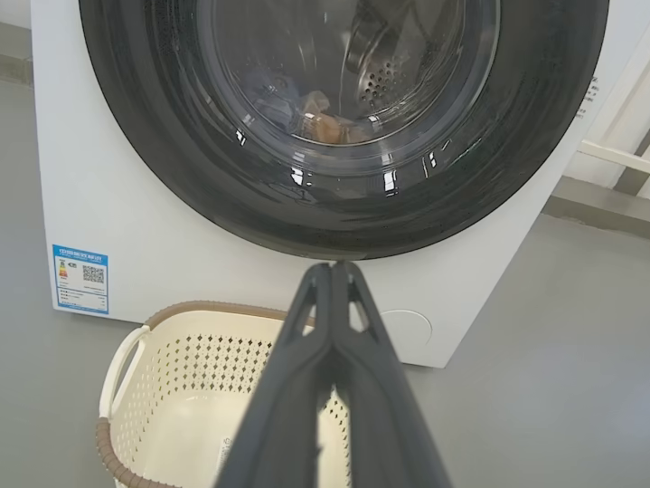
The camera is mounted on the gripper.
If someone who confuses left with right were asked to point at the object on the left here, which would they point at, the washer seen at (327, 47) or the blue sticker seen at (81, 267)? the washer
As the camera sees it, on which side, right or left, is the washer seen at (327, 47) free to be touched without a sideways swipe also catching the blue sticker seen at (81, 267)? right
From the viewpoint of someone looking out from the camera, is the basket seen at (178, 403) on their left or right? left
